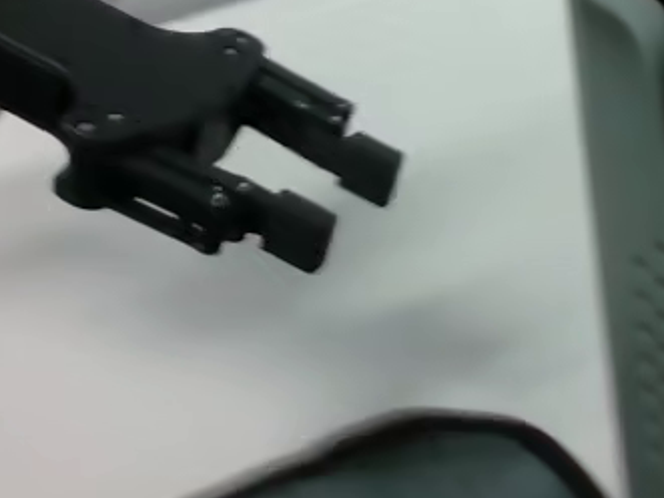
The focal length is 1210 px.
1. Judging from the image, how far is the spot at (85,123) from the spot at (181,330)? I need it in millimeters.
Roughly 209 mm
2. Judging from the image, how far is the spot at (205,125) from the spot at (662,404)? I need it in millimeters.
Roughly 163 mm
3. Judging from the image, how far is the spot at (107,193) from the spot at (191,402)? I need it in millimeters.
Roughly 161 mm
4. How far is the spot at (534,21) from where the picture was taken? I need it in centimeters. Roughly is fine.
Roughly 78 cm
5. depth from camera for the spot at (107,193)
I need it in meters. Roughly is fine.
Roughly 0.38 m
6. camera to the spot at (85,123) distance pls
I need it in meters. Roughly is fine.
Roughly 0.36 m
